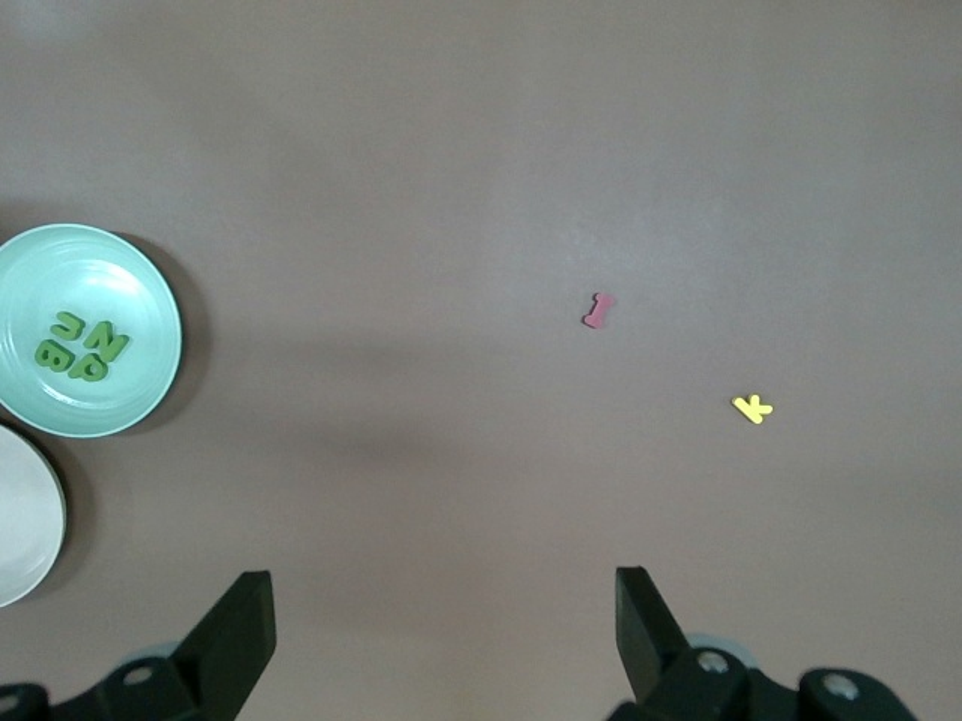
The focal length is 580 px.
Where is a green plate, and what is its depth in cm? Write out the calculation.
Position in the image: (87, 308)
Edges: (90, 227), (90, 436)
Size in the image = 436 - 227 = 209 px
Real size ≈ 19.6 cm
Depth = focal length · real size / size in the image = 580 · 19.6 / 209 = 54.4 cm
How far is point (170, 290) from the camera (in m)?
0.555
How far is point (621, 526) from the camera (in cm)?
57.6
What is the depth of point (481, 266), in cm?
54.9
